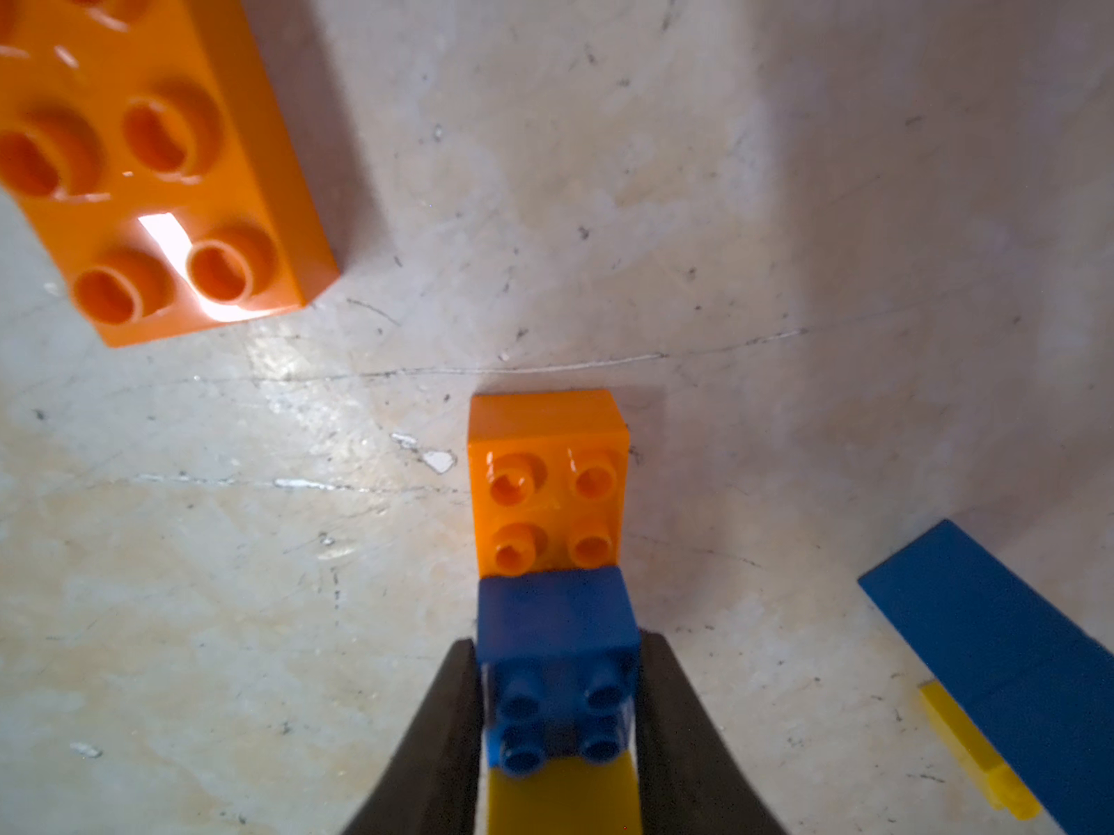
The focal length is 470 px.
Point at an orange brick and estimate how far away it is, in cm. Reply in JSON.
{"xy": [546, 499], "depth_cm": 9.3}
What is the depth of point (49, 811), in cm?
15.0
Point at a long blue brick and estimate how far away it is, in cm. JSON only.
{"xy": [1037, 687], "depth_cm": 10.8}
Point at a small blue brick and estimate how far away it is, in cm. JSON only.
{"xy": [557, 634], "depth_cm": 8.4}
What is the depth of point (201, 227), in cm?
6.8
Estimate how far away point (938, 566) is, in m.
0.135
